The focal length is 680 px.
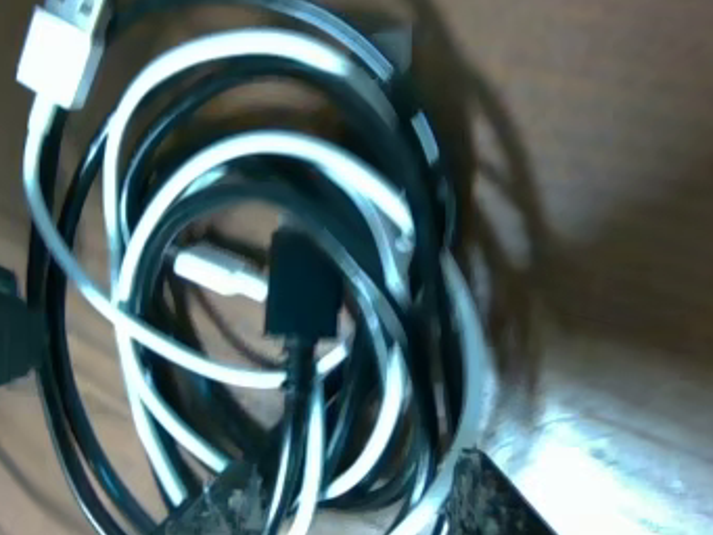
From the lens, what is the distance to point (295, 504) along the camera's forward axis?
0.425 feet

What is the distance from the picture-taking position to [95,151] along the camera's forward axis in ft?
0.523

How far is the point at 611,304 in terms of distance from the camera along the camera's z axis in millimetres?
120

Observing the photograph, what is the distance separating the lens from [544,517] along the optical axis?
128 millimetres

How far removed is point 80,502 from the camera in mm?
176

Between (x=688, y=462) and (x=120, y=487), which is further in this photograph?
(x=120, y=487)

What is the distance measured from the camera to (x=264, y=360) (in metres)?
0.155

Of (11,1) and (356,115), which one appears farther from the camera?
(11,1)

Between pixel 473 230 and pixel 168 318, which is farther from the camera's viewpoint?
pixel 168 318

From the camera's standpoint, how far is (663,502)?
11.8 centimetres

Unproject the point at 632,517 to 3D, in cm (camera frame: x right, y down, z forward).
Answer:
(4.9, 4.5, 12.1)

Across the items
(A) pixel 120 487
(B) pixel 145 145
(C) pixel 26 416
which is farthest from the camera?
(C) pixel 26 416

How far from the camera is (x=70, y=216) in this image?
6.62 inches

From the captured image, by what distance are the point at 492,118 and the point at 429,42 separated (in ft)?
0.065

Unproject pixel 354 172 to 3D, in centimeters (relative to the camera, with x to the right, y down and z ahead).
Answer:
(0.0, -1.7, 12.5)

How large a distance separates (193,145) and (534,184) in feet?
0.257

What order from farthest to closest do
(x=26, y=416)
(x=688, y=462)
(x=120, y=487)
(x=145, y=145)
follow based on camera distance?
(x=26, y=416) → (x=120, y=487) → (x=145, y=145) → (x=688, y=462)

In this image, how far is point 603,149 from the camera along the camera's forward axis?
0.119m

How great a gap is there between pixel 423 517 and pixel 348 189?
0.063m

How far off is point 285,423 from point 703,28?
9.8 cm

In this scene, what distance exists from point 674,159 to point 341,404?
0.073 metres

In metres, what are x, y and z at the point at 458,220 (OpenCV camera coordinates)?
(0.020, -0.009, 0.132)

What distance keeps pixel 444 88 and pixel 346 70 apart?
0.064 feet
